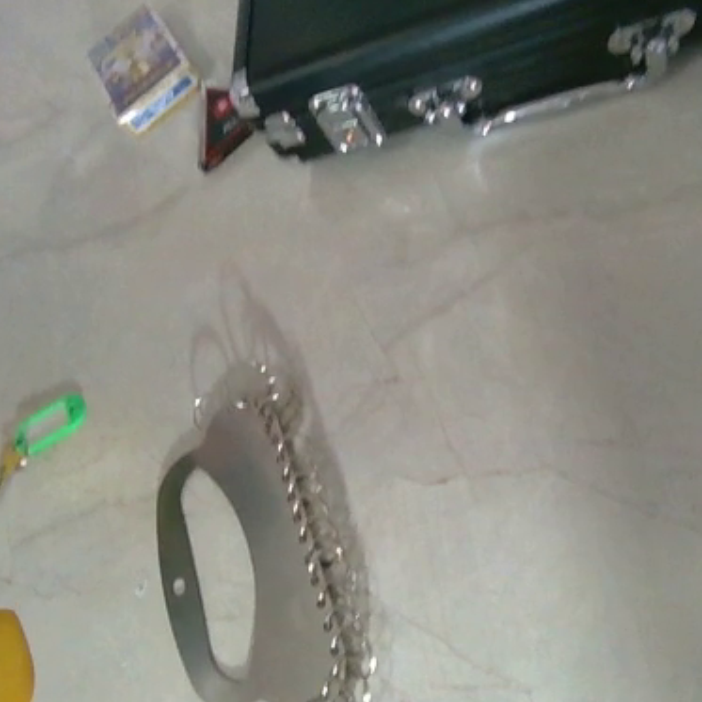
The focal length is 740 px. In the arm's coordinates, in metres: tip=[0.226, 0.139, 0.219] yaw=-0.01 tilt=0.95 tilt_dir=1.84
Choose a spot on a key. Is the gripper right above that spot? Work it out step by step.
Key: at (42, 424)
Spot straight below the gripper: (598, 689)
Gap right in the image ≈ -0.291 m
Gap up in the image ≈ 0.144 m
Image right, in the arm's axes = (cos(yaw), sin(yaw)) = (cos(-0.01), sin(-0.01)) = (1.000, -0.010)
Image up, in the arm's axes = (-sin(yaw), cos(yaw)) = (0.010, 1.000)
Move = gap right × image right + gap up × image up = -0.291 × (1.000, -0.010) + 0.144 × (0.010, 1.000) = (-0.290, 0.147) m
Target = tip + move = (0.226, 0.139) + (-0.290, 0.147) = (-0.064, 0.286) m
Length of the move = √((-0.290)² + 0.147²) = 0.325 m
Lined up (within 0.02 m)? 0.325 ≥ 0.02, so no
